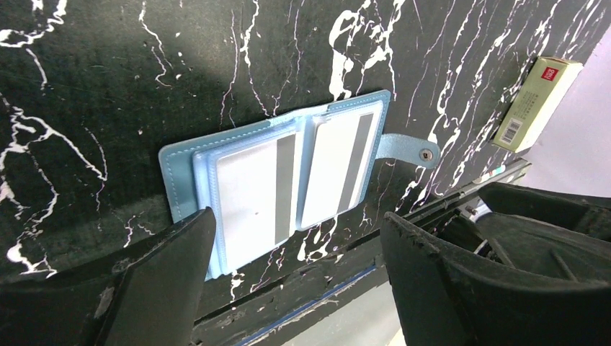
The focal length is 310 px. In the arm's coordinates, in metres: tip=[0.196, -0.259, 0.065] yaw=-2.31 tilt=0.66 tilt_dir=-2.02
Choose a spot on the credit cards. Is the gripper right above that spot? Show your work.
Credit cards: pixel (253, 190)
Going straight down, the gripper lands at: (255, 172)
Gap right in the picture ≈ -0.003 m
Gap up in the picture ≈ -0.012 m
Picture right, in the arm's axes = (cos(yaw), sin(yaw)) = (cos(-2.31), sin(-2.31)) = (-0.674, -0.739)
Picture up, in the arm's axes = (-sin(yaw), cos(yaw)) = (0.739, -0.674)
Move = gap right * picture right + gap up * picture up = -0.003 * (-0.674, -0.739) + (-0.012) * (0.739, -0.674) = (-0.007, 0.010) m
Goal = tip + move = (0.196, -0.259) + (-0.007, 0.010) = (0.189, -0.249) m
Distance to move = sqrt((-0.007)^2 + 0.010^2) = 0.012 m
Lined up (within 0.02 m)? 0.012 < 0.02, so yes
